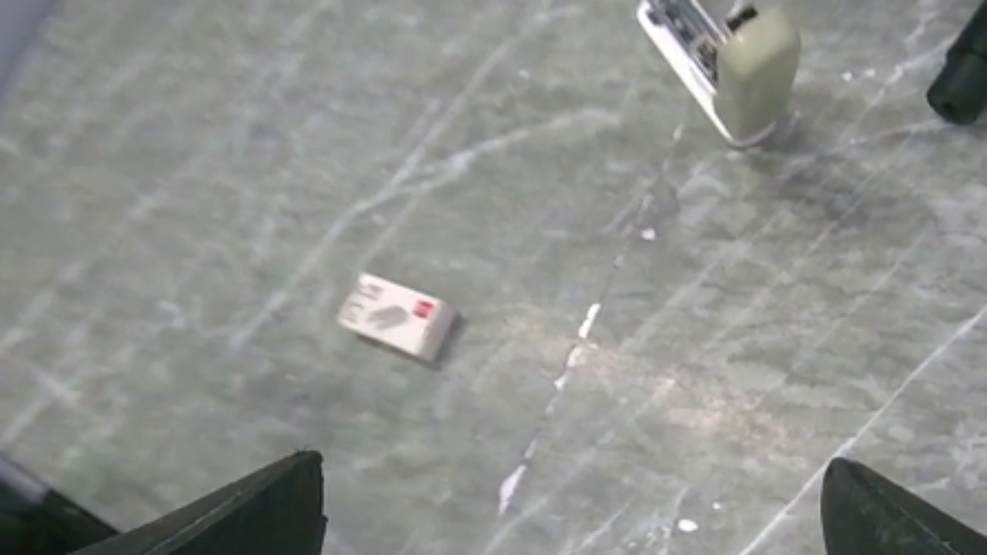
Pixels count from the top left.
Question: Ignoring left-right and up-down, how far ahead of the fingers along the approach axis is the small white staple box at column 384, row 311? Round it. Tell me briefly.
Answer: It's 23 cm.

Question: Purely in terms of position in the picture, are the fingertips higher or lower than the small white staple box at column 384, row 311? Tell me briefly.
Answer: The fingertips are lower in the picture.

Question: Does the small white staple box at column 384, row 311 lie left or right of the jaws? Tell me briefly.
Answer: Looks like left.

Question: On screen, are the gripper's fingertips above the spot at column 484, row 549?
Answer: Yes.

